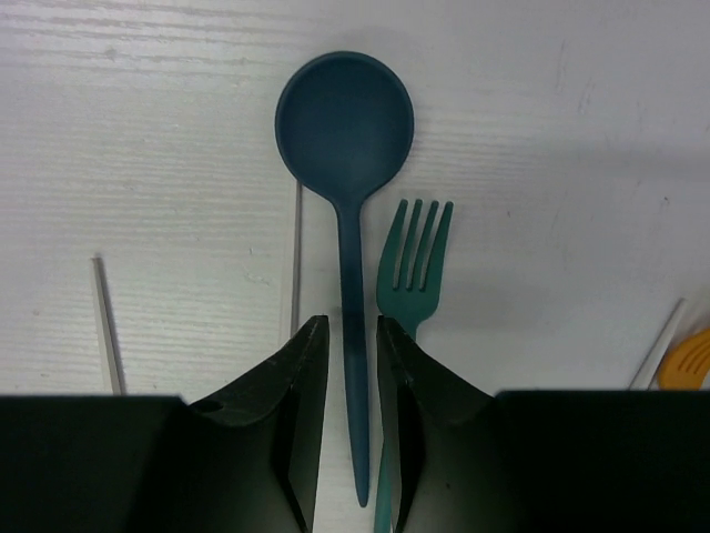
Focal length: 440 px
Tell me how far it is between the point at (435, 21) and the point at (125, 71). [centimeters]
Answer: around 9.5 cm
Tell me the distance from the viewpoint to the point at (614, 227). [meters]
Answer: around 0.154 m
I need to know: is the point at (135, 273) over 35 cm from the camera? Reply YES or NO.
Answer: NO
